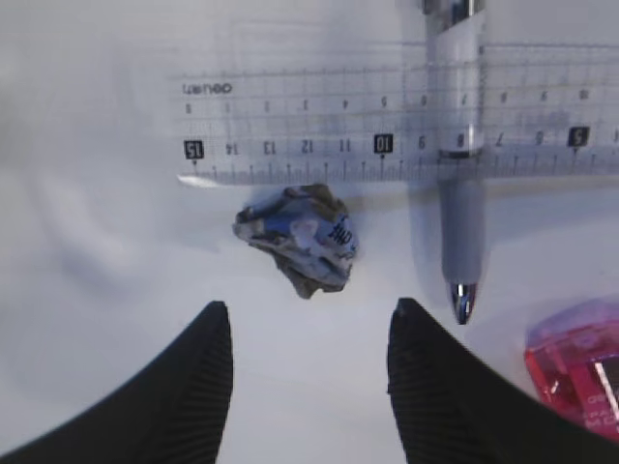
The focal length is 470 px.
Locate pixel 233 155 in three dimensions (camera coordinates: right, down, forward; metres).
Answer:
(-0.021, -0.016, 0.131)

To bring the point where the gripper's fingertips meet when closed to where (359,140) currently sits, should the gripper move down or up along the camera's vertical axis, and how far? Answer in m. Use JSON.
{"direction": "up", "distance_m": 0.046}

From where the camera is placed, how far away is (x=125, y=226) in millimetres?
164

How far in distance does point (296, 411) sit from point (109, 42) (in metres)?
0.142

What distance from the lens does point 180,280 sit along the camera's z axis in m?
0.168

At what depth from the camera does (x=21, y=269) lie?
0.585 feet

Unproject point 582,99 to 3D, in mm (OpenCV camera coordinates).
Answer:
(70, -30, 124)

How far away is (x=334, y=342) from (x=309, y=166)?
6.9 centimetres

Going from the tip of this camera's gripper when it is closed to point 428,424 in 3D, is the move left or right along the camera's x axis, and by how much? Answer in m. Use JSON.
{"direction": "right", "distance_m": 0.023}

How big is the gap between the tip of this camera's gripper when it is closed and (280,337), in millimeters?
53

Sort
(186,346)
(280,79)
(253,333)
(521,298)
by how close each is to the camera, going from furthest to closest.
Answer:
(253,333), (521,298), (280,79), (186,346)

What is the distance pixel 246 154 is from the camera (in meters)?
0.130

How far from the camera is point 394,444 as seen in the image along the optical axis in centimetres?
17.9

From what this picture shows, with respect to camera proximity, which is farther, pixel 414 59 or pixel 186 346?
pixel 414 59

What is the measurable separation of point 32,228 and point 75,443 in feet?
0.427

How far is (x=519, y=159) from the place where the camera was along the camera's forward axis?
0.129 metres

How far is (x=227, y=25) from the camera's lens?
13.5 centimetres

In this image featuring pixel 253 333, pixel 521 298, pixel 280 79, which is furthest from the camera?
pixel 253 333

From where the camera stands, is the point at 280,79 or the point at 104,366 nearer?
the point at 280,79

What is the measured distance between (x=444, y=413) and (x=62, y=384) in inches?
6.85

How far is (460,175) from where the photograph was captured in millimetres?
131

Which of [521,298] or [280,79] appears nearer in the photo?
[280,79]

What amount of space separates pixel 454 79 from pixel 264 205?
66 mm

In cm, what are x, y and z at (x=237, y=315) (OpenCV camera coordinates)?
(-2.6, 3.7, 17.0)

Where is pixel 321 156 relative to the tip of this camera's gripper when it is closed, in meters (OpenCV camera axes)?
(0.004, -0.041, 0.010)

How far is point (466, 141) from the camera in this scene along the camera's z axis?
127 millimetres

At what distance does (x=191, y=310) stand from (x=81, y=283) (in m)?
0.042
